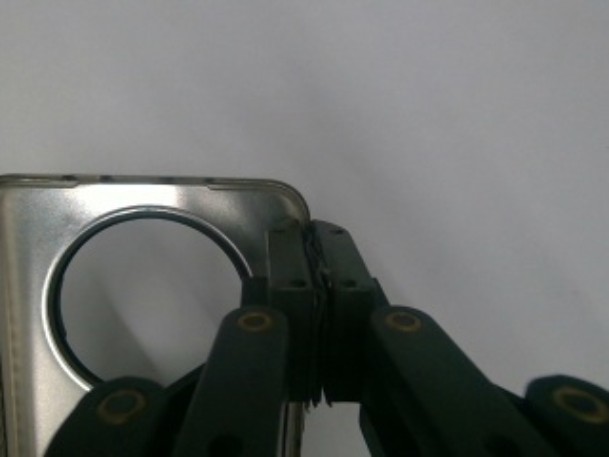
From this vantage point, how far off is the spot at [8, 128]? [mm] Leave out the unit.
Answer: 132
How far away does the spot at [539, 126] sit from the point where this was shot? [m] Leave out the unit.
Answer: 0.176
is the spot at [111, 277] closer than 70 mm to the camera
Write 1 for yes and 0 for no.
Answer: 0
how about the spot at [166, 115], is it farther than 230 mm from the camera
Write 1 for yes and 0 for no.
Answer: 0
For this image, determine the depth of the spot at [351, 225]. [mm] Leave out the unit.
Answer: 155
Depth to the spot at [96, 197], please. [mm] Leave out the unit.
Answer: 115
